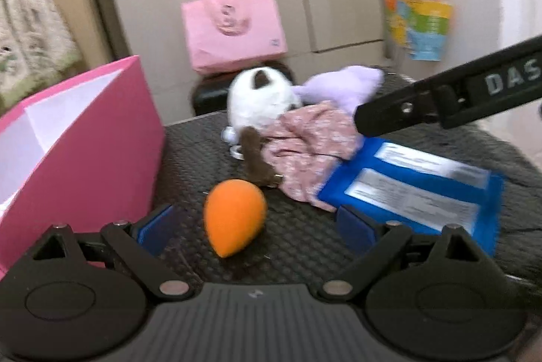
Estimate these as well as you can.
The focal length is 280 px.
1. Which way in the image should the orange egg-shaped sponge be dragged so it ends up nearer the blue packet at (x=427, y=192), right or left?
right
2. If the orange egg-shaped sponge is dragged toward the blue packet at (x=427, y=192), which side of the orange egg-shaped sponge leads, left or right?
right
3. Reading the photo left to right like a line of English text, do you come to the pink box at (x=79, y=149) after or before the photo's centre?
before
